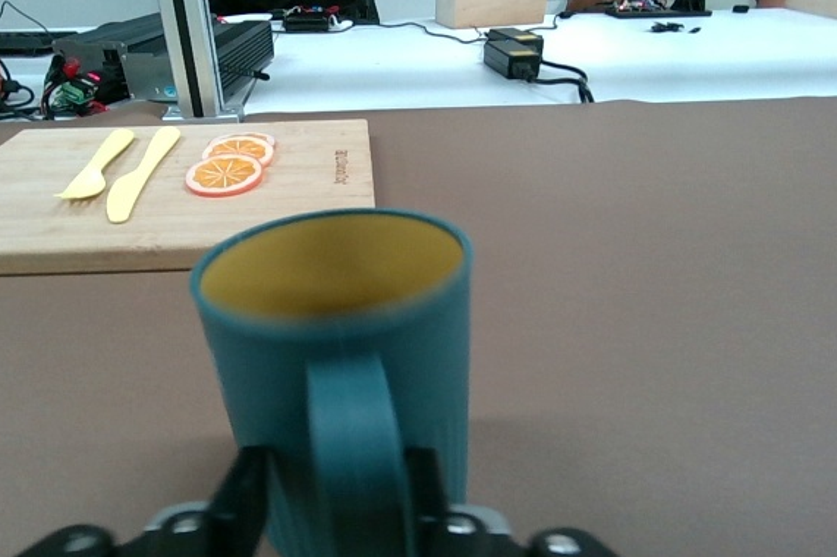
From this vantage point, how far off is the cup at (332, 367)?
14.0 cm

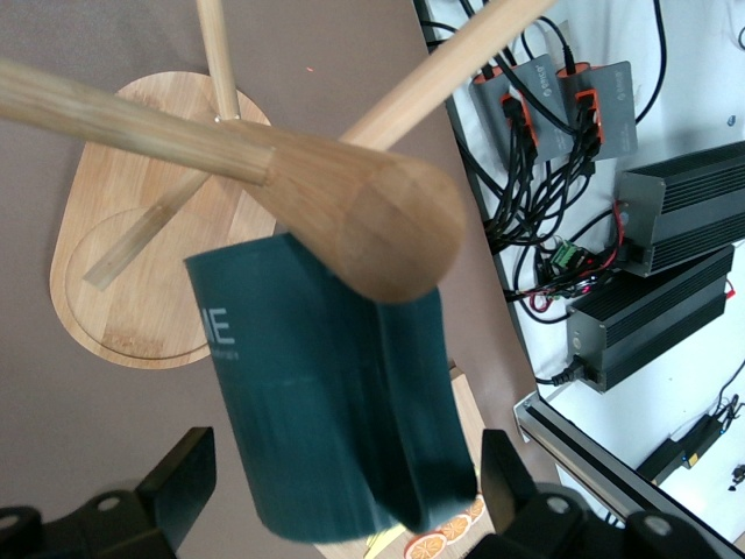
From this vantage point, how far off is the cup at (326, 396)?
12.2 cm

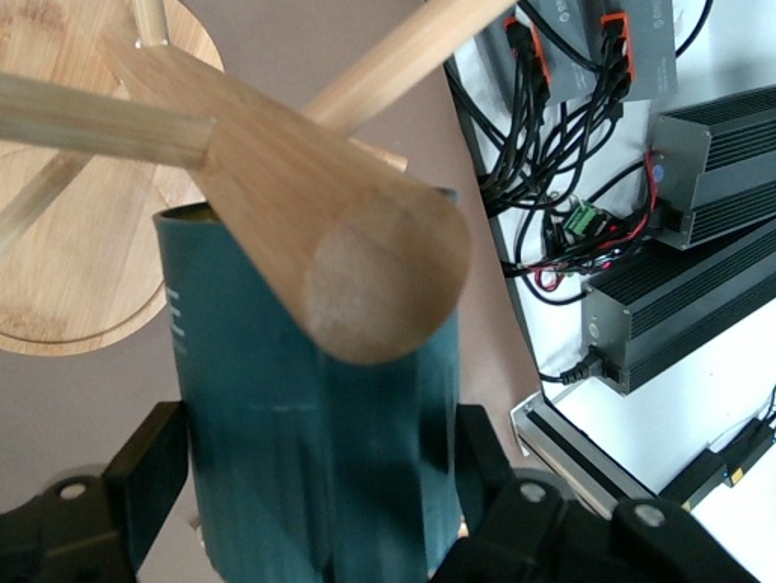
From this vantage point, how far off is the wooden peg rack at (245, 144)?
10.5 cm

